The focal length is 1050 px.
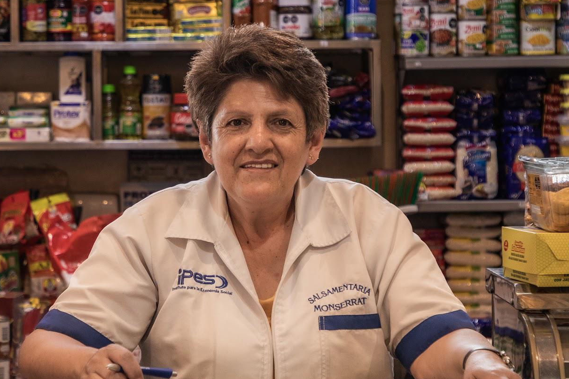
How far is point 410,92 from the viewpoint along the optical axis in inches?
181

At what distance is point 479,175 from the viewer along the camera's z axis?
456 centimetres

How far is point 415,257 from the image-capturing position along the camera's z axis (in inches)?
83.5

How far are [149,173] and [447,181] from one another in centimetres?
135

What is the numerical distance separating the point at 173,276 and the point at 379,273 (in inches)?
16.3

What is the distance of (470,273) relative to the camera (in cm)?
458

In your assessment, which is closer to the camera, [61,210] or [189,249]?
[189,249]

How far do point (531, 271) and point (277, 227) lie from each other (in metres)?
0.54

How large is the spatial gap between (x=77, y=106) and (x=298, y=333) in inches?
107

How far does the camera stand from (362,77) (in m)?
4.58

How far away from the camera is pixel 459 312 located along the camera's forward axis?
2.02m

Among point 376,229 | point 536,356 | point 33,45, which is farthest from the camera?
point 33,45

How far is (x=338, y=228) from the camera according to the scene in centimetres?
215

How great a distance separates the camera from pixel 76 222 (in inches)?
189

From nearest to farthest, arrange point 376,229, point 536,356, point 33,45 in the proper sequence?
point 536,356 < point 376,229 < point 33,45

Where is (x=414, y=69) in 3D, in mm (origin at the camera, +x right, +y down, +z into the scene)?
(590, -545, 4818)

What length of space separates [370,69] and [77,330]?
2846mm

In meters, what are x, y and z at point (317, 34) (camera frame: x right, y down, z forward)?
(0.14, -0.66, 4.54)

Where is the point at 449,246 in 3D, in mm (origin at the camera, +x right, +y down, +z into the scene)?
(721, 251, 4631)

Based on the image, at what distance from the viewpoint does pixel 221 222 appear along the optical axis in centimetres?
214

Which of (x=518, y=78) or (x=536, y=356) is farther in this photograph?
(x=518, y=78)

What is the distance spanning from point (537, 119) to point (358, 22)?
2.93ft

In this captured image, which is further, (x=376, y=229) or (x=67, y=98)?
(x=67, y=98)
